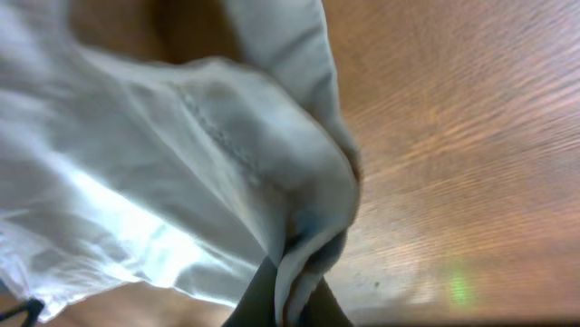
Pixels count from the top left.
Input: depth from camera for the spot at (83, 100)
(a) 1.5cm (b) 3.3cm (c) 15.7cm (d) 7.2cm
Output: c
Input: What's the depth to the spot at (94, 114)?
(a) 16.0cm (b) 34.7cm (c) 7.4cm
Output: a
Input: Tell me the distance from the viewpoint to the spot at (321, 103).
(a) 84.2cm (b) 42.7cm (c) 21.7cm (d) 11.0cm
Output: d
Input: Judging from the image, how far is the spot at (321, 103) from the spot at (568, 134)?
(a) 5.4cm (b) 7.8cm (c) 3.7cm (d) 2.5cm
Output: b
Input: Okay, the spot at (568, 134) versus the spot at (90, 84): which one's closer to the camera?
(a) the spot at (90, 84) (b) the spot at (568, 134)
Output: b
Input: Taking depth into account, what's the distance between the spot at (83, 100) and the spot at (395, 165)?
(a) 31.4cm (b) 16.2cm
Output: b
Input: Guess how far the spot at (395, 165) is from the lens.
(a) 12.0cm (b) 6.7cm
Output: a
